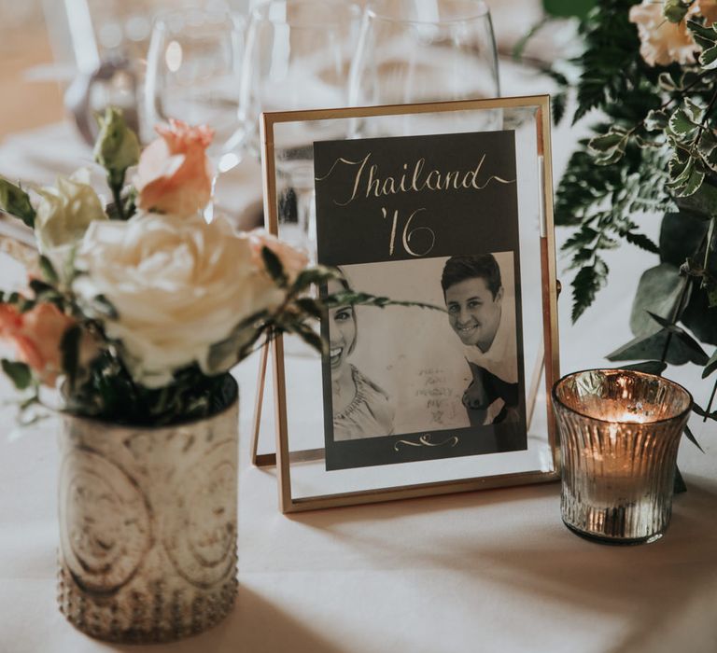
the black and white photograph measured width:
0.086 m
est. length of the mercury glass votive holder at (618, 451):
0.073 m
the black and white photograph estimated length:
0.143 m
